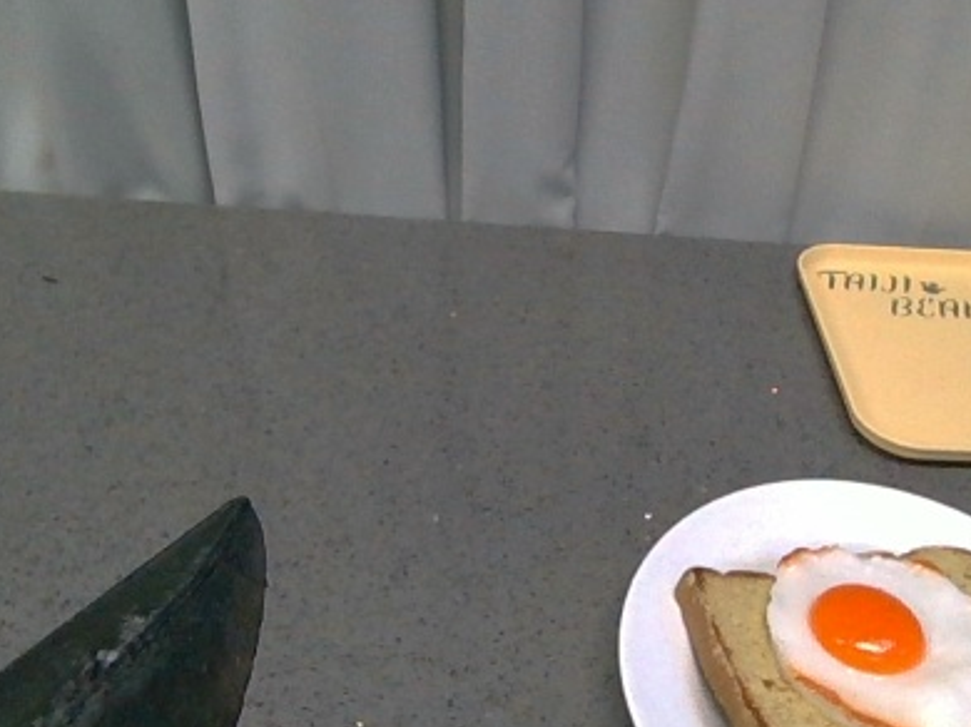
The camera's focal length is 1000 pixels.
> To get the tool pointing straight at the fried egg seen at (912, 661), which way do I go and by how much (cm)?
10.4 cm to the right / 19.5 cm down
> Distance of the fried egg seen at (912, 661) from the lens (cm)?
34.1 cm
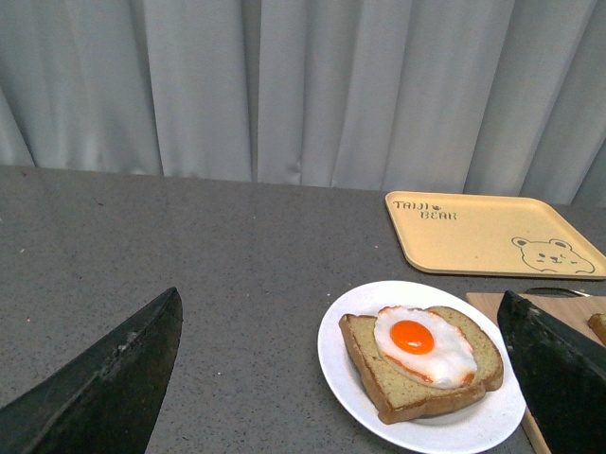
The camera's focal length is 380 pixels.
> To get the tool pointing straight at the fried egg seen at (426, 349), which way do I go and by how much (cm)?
10.2 cm to the right / 19.4 cm down
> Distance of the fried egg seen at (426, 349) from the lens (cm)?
33.9 cm
